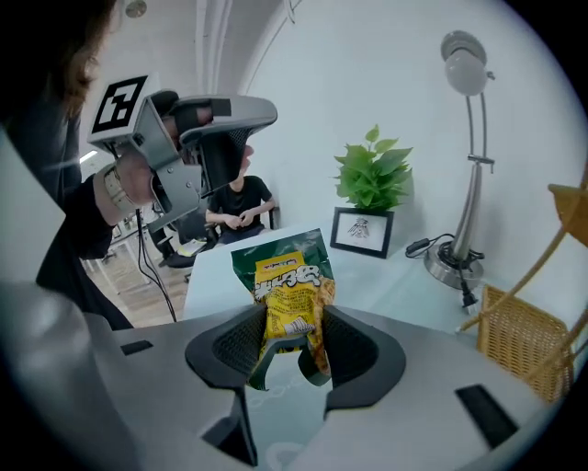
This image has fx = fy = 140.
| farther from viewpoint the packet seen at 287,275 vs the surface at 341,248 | the surface at 341,248 |
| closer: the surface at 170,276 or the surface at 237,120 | the surface at 237,120 |
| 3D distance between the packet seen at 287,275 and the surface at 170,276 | 238 cm |
